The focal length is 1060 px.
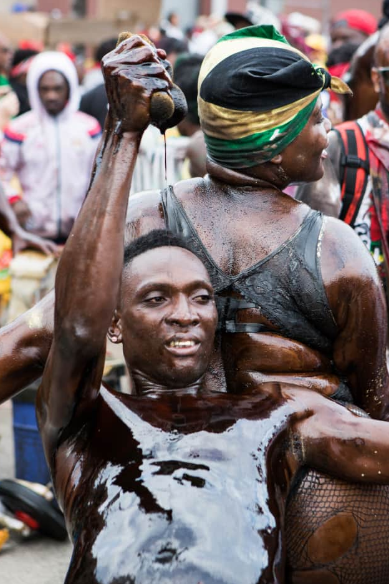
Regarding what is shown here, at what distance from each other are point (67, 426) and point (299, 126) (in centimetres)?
86

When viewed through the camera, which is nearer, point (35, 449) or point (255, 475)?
point (255, 475)

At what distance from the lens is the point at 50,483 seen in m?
5.10

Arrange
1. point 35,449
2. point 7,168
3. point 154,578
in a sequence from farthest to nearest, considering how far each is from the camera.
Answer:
point 7,168 → point 35,449 → point 154,578

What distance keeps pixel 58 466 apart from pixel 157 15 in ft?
47.1

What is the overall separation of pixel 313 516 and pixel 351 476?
12 cm

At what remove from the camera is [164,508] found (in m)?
2.05

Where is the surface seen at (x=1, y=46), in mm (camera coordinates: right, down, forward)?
(-1809, -2299, 10027)

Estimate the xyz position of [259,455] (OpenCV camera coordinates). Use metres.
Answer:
(0.13, 0.33, 2.17)

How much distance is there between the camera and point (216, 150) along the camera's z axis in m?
2.50

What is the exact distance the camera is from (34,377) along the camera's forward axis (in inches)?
101

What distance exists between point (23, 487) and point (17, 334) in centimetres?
250

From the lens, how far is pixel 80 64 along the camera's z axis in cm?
1266

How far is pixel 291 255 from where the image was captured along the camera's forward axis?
7.90 feet

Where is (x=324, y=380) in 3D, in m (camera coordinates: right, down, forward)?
(0.30, 0.21, 2.48)

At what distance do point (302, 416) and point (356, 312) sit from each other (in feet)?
0.96

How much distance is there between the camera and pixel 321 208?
11.4ft

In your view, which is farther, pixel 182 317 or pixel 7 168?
pixel 7 168

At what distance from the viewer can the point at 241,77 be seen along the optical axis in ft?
7.79

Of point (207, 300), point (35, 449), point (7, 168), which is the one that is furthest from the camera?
point (7, 168)

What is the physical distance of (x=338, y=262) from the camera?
239cm

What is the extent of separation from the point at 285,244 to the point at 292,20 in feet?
30.6

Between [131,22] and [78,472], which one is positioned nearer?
[78,472]
